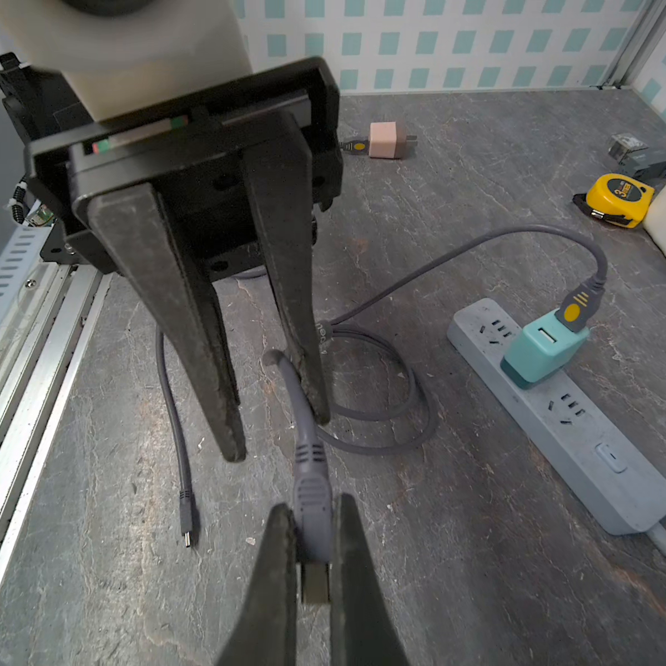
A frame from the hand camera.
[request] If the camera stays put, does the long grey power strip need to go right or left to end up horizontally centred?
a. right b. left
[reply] b. left
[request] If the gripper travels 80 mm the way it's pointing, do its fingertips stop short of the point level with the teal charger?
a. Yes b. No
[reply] a. Yes
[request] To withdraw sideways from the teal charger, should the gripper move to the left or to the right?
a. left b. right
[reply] a. left
